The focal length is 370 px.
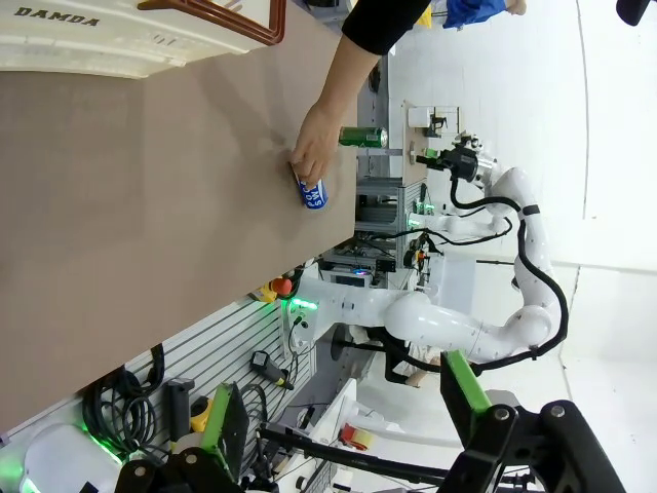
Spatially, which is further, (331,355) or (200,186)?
(331,355)

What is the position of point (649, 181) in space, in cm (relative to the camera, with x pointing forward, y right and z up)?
(310.0, 358.6, 97.6)

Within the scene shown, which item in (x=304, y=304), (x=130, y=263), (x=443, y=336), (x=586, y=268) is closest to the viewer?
(x=130, y=263)

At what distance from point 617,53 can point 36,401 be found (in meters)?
5.020

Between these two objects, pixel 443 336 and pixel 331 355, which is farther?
pixel 331 355

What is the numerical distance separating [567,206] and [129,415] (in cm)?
445.5

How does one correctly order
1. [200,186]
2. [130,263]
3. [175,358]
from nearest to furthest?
1. [130,263]
2. [200,186]
3. [175,358]

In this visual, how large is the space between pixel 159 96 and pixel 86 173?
0.144 m

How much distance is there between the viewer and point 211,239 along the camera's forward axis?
1.830ft

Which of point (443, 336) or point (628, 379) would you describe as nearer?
point (443, 336)

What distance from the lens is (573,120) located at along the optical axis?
3360mm

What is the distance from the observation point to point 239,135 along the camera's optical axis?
0.579m

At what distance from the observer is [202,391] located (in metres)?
0.774

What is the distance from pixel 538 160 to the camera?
3.689 m

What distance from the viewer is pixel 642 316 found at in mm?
3480

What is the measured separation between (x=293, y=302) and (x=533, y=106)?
387.2 centimetres

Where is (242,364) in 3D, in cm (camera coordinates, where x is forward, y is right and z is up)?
(93.0, -24.6, -25.6)

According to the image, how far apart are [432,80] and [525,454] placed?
4.608m

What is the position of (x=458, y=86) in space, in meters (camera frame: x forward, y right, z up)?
(3.840, 1.422, 2.098)

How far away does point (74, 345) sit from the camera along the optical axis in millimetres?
341

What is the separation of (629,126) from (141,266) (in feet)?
15.357

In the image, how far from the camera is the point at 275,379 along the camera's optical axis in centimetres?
104.4

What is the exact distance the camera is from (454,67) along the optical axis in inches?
148.87
